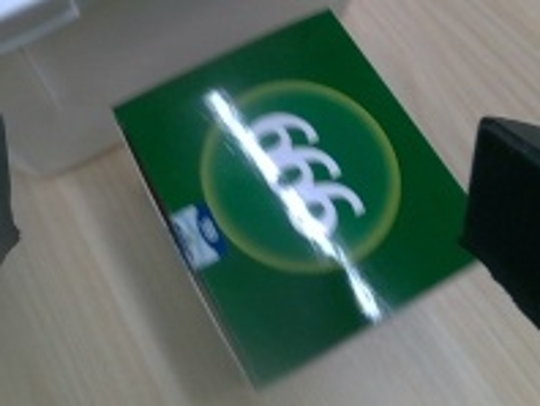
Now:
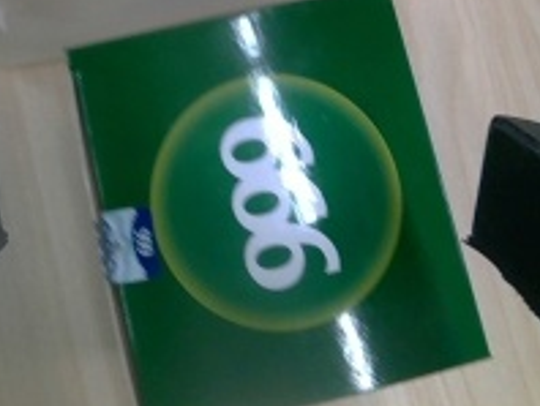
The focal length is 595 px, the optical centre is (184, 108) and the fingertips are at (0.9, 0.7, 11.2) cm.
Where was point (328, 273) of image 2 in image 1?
[356, 216]
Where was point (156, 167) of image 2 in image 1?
[202, 170]
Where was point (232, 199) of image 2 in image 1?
[268, 177]
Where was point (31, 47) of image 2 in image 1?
[75, 139]
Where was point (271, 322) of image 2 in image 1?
[325, 264]
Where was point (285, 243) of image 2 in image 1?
[318, 200]
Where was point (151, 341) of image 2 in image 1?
[236, 307]
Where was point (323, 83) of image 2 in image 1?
[312, 80]
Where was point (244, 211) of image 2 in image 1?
[279, 184]
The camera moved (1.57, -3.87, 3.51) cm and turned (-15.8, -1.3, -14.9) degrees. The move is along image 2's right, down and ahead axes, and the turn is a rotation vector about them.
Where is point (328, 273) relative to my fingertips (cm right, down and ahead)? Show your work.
Match in image 1: (356, 216)
Lens distortion: small
With the camera's turn undone = (356, 216) rotated by (15.8, 1.3, 14.9) degrees = (355, 94)
Parallax in y = 94 − 273 = -179 px
Pixels from centre = 94 − 108 = -14 px
Depth = (focal length × move down − pixels from centre × move ahead) / parallax = (595 × (-3.87) − (-14) × 3.51) / (-179) = (-2302.65 − (-49.14)) / (-179) = -2253.51 / (-179) = 12.6 cm
Right of the camera = (x − centre x) × depth / focal length = (328 − 184) × 12.6 / 595 = 3.0 cm
Down from the camera = (y − centre y) × depth / focal length = (273 − 108) × 12.6 / 595 = 3.5 cm
Offset = (right, down, depth) − fingertips = (3.0, 3.5, 12.6) − (0.9, 0.7, 11.2) = (2.1, 2.8, 1.4) cm
Between the fingers? no
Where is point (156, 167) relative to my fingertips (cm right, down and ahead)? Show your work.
Match in image 1: (202, 170)
Lens distortion: small
With the camera's turn undone = (202, 170) rotated by (15.8, 1.3, 14.9) degrees = (220, 11)
Parallax in y = 11 − 167 = -156 px
Pixels from centre = 11 − 108 = -97 px
Depth = (focal length × move down − pixels from centre × move ahead) / parallax = (595 × (-3.87) − (-97) × 3.51) / (-156) = (-2302.65 − (-340.47)) / (-156) = -1962.18 / (-156) = 12.6 cm
Right of the camera = (x − centre x) × depth / focal length = (156 − 184) × 12.6 / 595 = -0.6 cm
Down from the camera = (y − centre y) × depth / focal length = (167 − 108) × 12.6 / 595 = 1.2 cm
Offset = (right, down, depth) − fingertips = (-0.6, 1.2, 12.6) − (0.9, 0.7, 11.2) = (-1.5, 0.5, 1.4) cm
Between the fingers? maybe
